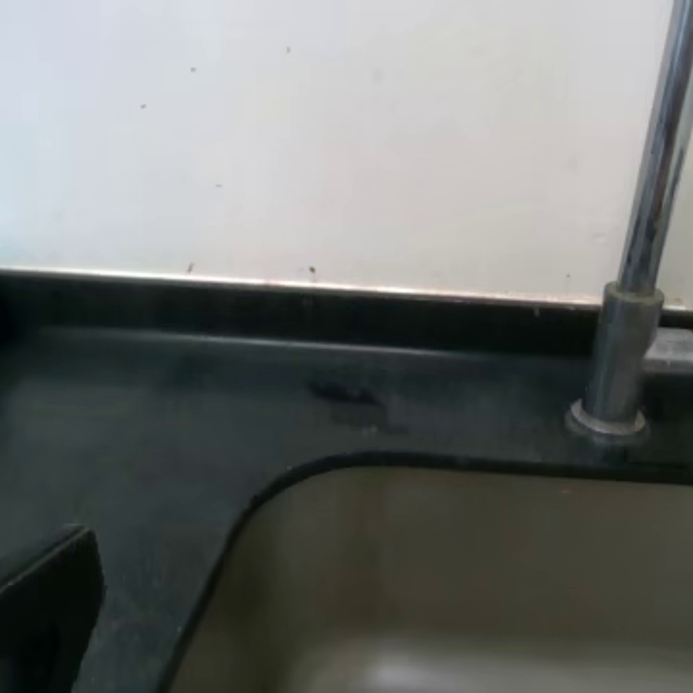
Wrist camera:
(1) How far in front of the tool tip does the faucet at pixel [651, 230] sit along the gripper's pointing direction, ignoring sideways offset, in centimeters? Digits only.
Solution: 29.6
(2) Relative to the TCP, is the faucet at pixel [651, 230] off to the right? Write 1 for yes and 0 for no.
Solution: 1
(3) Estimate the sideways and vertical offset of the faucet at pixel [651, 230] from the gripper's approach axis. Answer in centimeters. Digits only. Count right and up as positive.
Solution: (14.0, -3.6)
